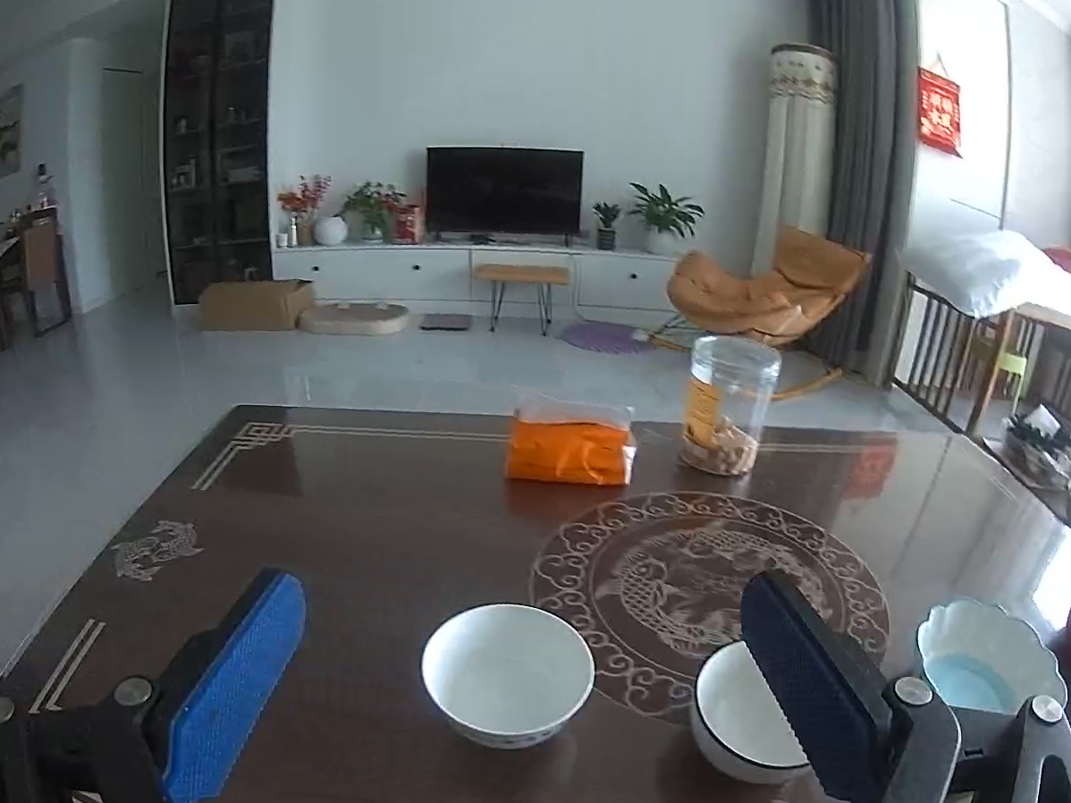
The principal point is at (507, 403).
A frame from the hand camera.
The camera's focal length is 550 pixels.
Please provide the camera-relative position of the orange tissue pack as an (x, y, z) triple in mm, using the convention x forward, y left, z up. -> (631, -45, -24)
